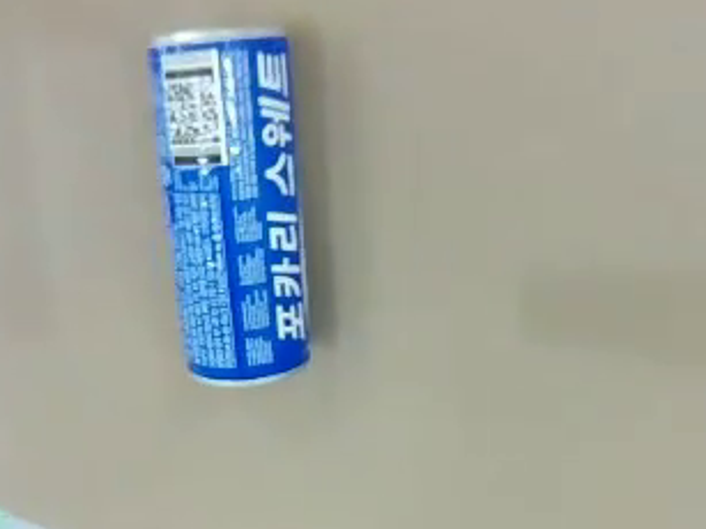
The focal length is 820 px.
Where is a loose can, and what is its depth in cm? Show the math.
Pixel: (231, 203)
Edges: (217, 32), (247, 385)
Span in the image = √((247 − 217)² + (385 − 32)²) = 354 px
Physical span ≈ 13.8 cm
Distance from the camera = focal length × physical span ÷ span in the image = 820 × 13.8 ÷ 354 = 32.0 cm
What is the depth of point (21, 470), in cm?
50.9
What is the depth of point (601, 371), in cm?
30.4
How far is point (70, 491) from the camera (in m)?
0.491
